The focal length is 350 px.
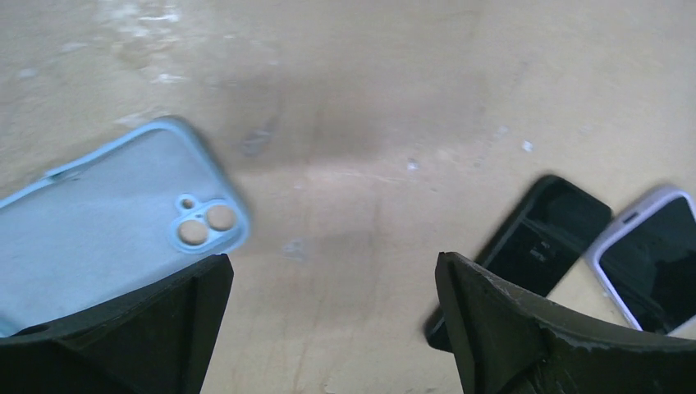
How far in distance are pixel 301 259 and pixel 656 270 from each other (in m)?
0.261

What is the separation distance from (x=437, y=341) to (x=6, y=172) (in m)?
0.267

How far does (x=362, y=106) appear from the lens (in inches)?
7.06

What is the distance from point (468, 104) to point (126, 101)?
16.8 centimetres

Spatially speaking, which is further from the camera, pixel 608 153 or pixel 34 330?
pixel 608 153

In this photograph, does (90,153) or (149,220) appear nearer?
(90,153)

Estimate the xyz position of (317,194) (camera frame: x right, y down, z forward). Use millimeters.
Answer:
(-20, -3, 197)

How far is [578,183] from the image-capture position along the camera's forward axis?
0.226 metres

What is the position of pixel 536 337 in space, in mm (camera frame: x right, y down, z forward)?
(38, 28, 72)

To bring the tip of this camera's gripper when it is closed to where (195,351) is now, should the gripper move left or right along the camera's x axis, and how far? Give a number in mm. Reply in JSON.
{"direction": "left", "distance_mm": 43}

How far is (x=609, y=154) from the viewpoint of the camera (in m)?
0.219

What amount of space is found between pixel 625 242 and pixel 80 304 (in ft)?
1.128

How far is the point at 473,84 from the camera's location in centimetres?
18.4

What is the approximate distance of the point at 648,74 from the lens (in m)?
0.199

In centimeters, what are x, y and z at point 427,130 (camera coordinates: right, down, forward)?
(4.0, -3.8, 19.1)

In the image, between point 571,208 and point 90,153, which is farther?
point 571,208

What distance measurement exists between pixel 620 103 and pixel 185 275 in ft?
0.798

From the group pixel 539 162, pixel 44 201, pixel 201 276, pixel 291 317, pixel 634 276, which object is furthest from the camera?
pixel 634 276

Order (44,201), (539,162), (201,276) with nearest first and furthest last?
(201,276), (44,201), (539,162)

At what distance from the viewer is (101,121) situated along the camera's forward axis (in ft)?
0.529

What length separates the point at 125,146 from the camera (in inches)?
6.48

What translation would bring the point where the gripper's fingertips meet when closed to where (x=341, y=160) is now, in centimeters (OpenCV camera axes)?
(0.1, -4.6, 4.2)

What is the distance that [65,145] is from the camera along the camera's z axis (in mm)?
163

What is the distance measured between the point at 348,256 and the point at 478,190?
0.292 feet

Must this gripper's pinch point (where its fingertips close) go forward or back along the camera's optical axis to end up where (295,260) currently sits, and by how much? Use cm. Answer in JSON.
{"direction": "forward", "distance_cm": 6.6}

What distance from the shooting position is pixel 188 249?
0.194 meters

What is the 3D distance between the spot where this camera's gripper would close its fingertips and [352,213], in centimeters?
6.1
